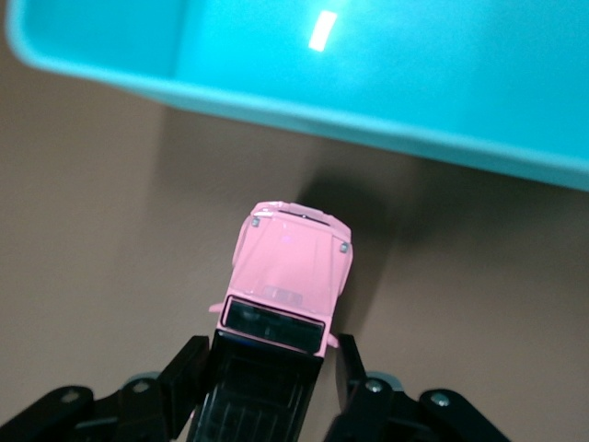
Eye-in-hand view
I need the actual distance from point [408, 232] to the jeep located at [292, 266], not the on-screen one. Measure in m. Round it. 0.09 metres.
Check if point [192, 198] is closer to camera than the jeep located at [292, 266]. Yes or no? No.
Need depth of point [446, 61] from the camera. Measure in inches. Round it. 8 inches.
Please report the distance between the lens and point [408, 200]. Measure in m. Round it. 0.22 metres.
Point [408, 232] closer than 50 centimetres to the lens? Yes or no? Yes.
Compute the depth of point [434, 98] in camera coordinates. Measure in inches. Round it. 8 inches.
